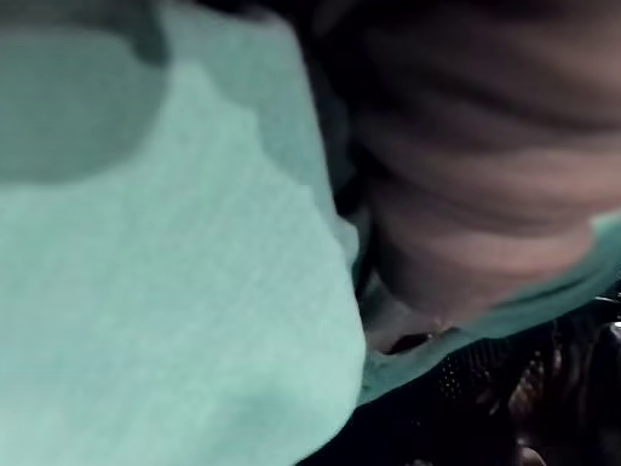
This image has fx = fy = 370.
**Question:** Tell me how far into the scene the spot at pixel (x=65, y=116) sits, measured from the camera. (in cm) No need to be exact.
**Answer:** ~4 centimeters

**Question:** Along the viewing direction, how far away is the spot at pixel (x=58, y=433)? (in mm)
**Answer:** ~39 millimeters

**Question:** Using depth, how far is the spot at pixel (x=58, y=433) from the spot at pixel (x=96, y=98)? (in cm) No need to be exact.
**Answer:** ~4 centimeters

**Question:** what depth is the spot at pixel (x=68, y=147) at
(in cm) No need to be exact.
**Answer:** ~4 centimeters

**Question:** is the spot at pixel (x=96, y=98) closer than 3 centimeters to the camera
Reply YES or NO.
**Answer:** NO

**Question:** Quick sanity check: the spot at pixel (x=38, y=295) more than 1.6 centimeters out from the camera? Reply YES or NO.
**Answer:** YES

